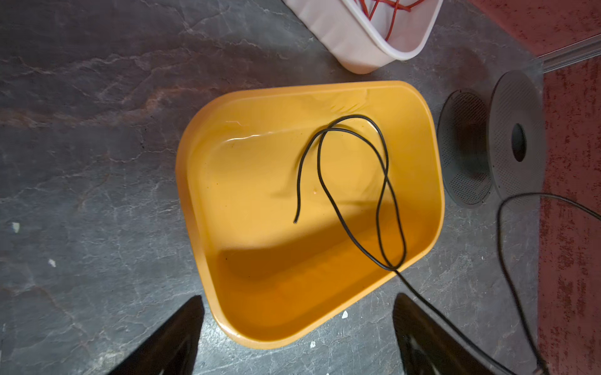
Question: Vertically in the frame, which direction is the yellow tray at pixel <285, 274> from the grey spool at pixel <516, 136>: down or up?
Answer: Down

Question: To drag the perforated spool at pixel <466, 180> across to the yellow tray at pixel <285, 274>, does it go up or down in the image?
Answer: Down

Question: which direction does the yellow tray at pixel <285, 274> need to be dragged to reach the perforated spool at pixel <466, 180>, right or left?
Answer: Right

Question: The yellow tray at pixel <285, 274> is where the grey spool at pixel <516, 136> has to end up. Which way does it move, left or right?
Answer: Left

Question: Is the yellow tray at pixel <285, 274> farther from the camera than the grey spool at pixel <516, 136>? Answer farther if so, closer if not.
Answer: Closer

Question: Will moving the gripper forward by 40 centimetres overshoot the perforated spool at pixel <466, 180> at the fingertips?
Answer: Yes

